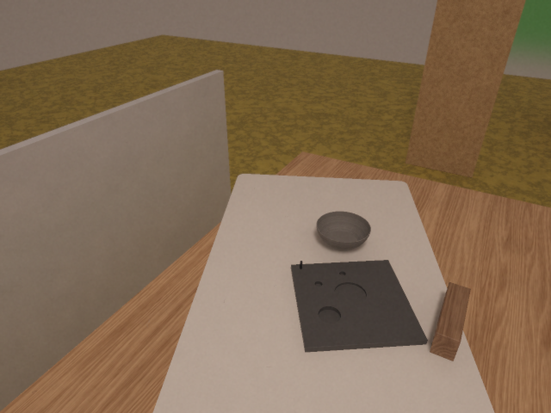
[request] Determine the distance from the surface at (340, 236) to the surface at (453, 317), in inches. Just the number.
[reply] 9.4
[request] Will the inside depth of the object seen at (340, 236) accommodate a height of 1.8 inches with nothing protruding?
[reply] No
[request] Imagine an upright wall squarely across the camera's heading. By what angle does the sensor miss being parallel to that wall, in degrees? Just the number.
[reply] 32
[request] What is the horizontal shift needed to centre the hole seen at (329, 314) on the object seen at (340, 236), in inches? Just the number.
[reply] 6.8
